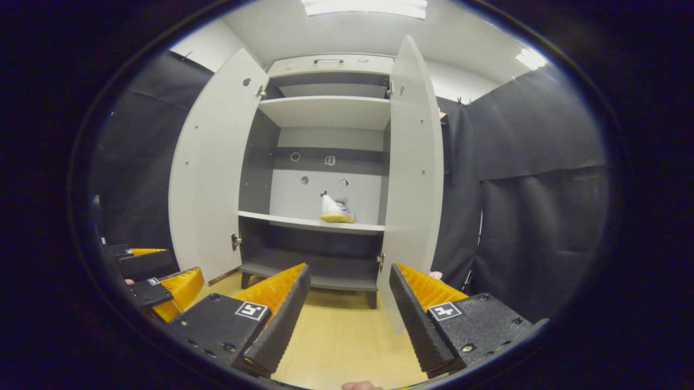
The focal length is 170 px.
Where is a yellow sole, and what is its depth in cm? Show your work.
Location: (328, 217)
Edges: (320, 217), (352, 218)
Apparent span = sqrt((352 - 320)^2 + (218 - 217)^2) = 32 px
True span ≈ 8.6 cm
Depth = focal length * true span / apparent span = 170 * 8.6 / 32 = 45.7 cm
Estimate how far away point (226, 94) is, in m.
0.295
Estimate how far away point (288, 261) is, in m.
0.567
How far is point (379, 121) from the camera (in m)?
0.631
